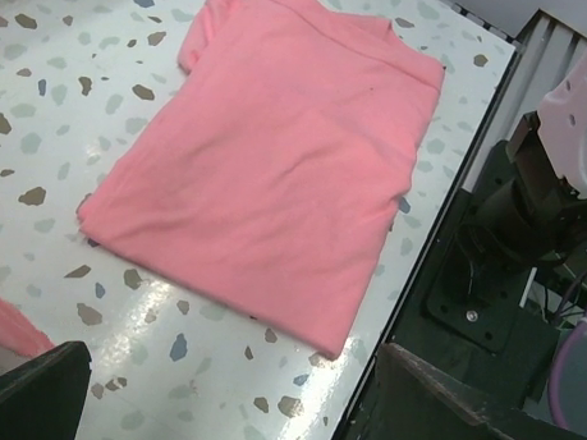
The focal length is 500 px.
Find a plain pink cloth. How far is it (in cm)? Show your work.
Location: (276, 179)
Edges: (173, 99), (396, 207)
Apparent span = sqrt((396 - 173)^2 + (207 - 99)^2) = 248 px
True span ≈ 20.4 cm
Depth = focal length * true span / apparent span = 500 * 20.4 / 248 = 41.1 cm
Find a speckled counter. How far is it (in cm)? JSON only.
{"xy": [8, 128], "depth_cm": 38.5}
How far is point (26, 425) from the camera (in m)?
0.10
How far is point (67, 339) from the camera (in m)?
0.34
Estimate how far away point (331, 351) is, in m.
0.36
